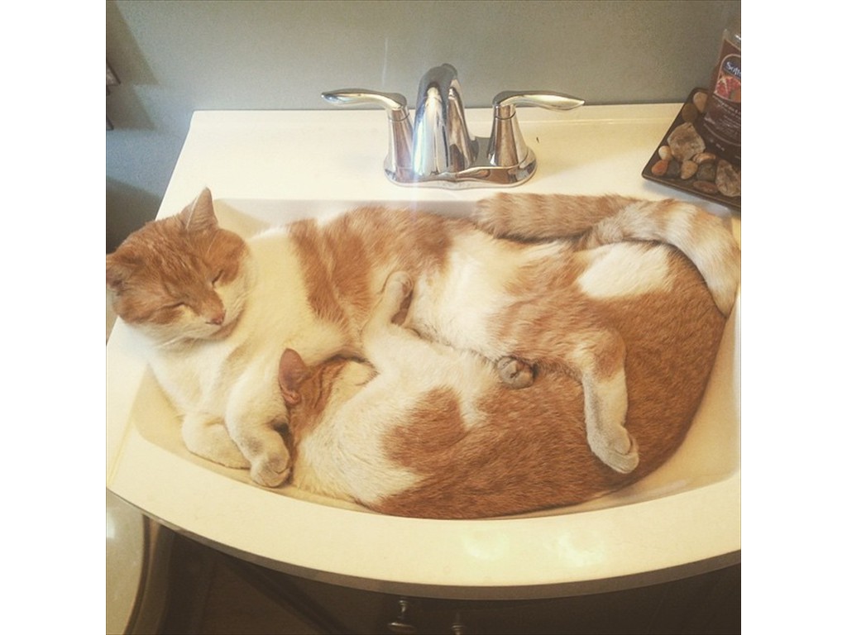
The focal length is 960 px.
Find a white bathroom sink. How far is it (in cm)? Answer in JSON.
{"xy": [394, 545], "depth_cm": 76.1}
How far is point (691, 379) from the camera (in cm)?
83.2
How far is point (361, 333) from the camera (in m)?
0.875
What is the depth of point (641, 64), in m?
0.944
